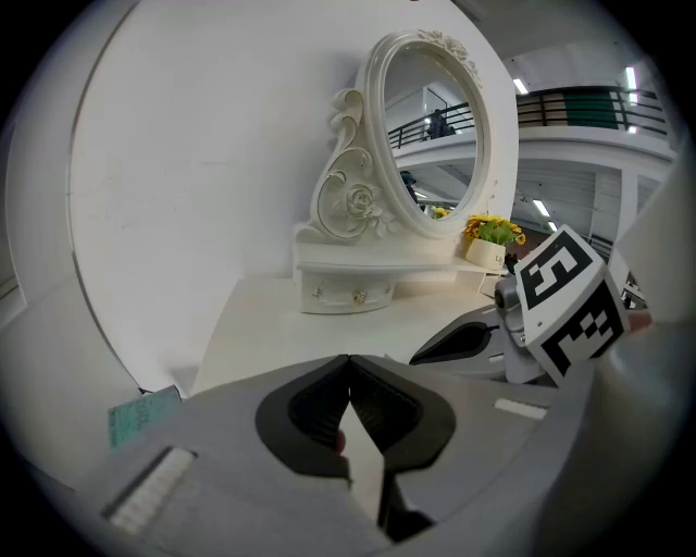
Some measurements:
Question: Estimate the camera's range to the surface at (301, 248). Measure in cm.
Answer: Approx. 28.5 cm

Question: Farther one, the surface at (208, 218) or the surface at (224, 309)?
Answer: The surface at (208, 218)

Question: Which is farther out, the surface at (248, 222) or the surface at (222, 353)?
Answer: The surface at (248, 222)

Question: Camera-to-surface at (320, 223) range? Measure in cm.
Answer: Approx. 30.7 cm

